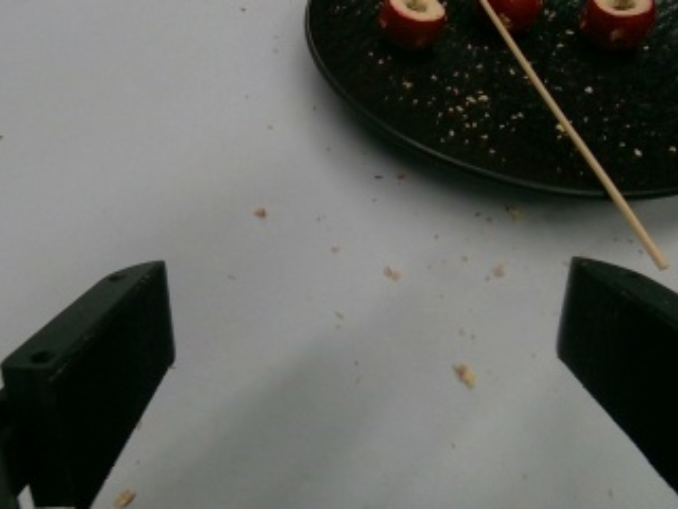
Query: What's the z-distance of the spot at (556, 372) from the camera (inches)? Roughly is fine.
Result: 6 in
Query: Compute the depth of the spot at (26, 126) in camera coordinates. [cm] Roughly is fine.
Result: 19 cm
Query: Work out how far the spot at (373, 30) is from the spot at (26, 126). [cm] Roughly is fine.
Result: 16 cm
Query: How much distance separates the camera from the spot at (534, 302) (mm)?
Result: 161 mm
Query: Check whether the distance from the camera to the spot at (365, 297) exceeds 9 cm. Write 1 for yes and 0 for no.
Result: 1
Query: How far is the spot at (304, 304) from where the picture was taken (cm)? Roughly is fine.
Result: 16 cm
